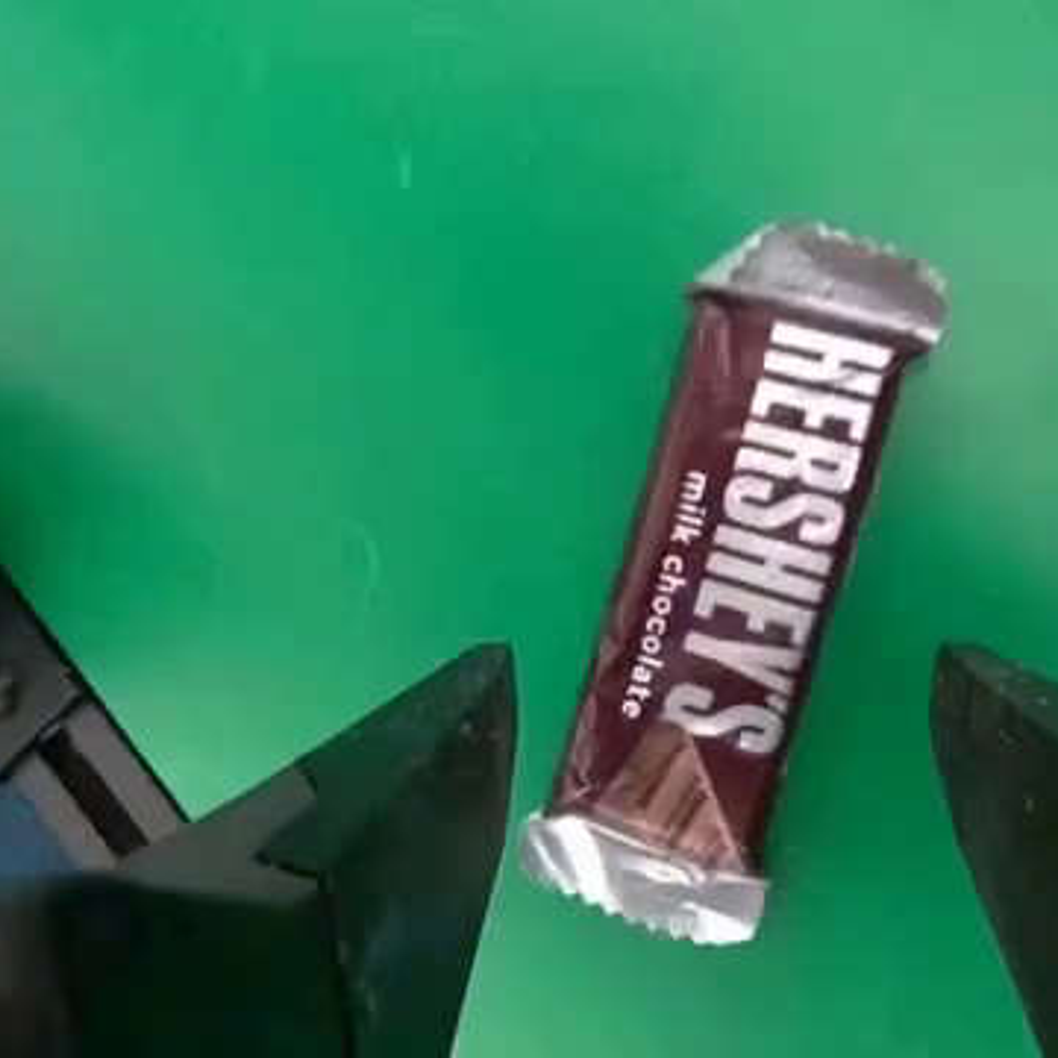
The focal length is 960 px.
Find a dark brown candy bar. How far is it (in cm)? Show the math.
Location: (818, 310)
Endpoints: (627, 919), (841, 235)
Size in pixels = sqrt((841 - 627)**2 + (919 - 235)**2) = 717 px
Real size ~ 8.8 cm
Distance = focal length * real size / size in pixels = 960 * 8.8 / 717 = 11.8 cm
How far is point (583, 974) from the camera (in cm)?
13.1
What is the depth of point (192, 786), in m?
0.142
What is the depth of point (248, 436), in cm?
13.9
